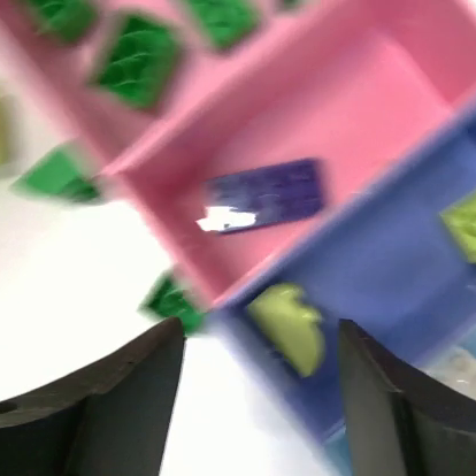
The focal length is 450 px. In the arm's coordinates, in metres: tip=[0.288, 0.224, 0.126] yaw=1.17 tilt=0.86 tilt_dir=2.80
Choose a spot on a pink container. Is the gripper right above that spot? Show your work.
Pink container: at (346, 83)
Spot straight below the gripper: (277, 309)
Gap right in the picture ≈ 0.038 m
Gap up in the picture ≈ 0.126 m
Picture right, in the arm's axes = (cos(yaw), sin(yaw)) = (cos(1.17), sin(1.17)) = (0.390, 0.921)
Picture up, in the arm's axes = (-sin(yaw), cos(yaw)) = (-0.921, 0.390)
Move = gap right × picture right + gap up × picture up = 0.038 × (0.390, 0.921) + 0.126 × (-0.921, 0.390) = (-0.101, 0.084) m
Goal = tip + move = (0.288, 0.224) + (-0.101, 0.084) = (0.187, 0.308) m
Distance to move = √((-0.101)² + 0.084²) = 0.131 m
Lined up (within 0.02 m)? 0.131 ≥ 0.02, so no
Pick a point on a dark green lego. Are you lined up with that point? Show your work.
Dark green lego: at (136, 66)
Spot straight below the gripper: (277, 309)
Gap right in the picture ≈ -0.076 m
Gap up in the picture ≈ 0.130 m
Picture right, in the arm's axes = (cos(yaw), sin(yaw)) = (cos(1.17), sin(1.17)) = (0.390, 0.921)
Picture up, in the arm's axes = (-sin(yaw), cos(yaw)) = (-0.921, 0.390)
Move = gap right × picture right + gap up × picture up = -0.076 × (0.390, 0.921) + 0.130 × (-0.921, 0.390) = (-0.149, -0.019) m
Goal = tip + move = (0.288, 0.224) + (-0.149, -0.019) = (0.139, 0.205) m
Distance to move = √((-0.149)² + (-0.019)²) = 0.150 m
Lined up (within 0.02 m)? 0.150 ≥ 0.02, so no
